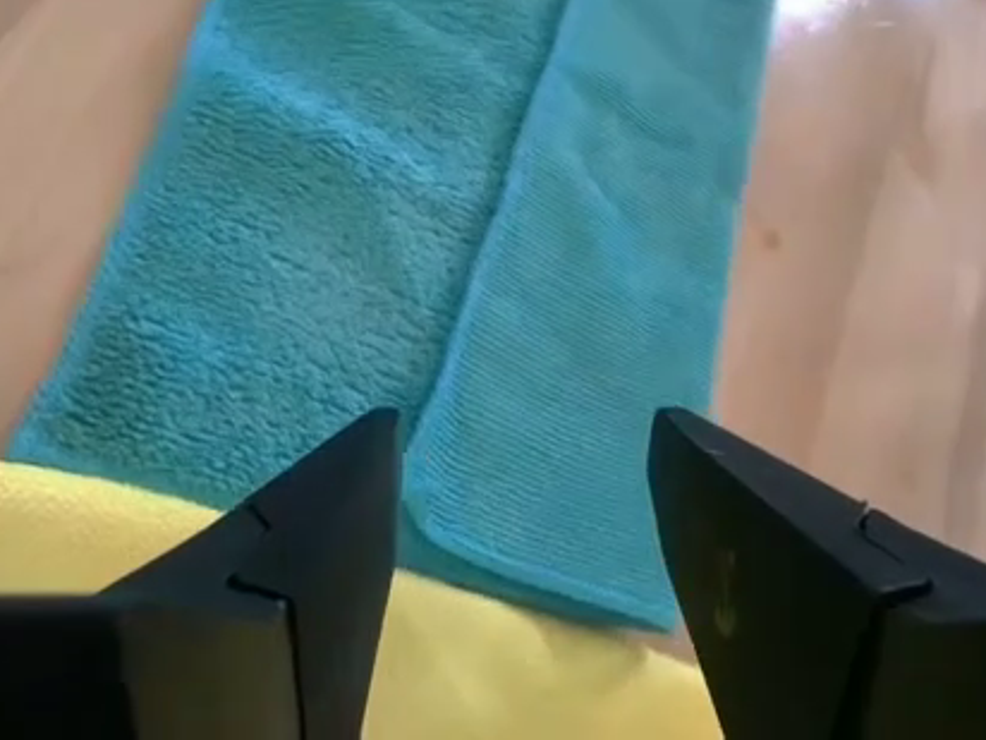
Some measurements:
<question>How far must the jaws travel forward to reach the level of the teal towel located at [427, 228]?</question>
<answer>Roughly 4.6 inches ahead of the tips.</answer>
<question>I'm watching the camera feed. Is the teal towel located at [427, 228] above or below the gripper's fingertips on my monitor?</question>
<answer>In the 2D image, the teal towel located at [427, 228] is above the gripper's fingertips.</answer>
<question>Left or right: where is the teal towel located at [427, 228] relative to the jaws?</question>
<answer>Left!</answer>
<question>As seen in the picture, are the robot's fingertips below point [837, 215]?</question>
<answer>Yes.</answer>
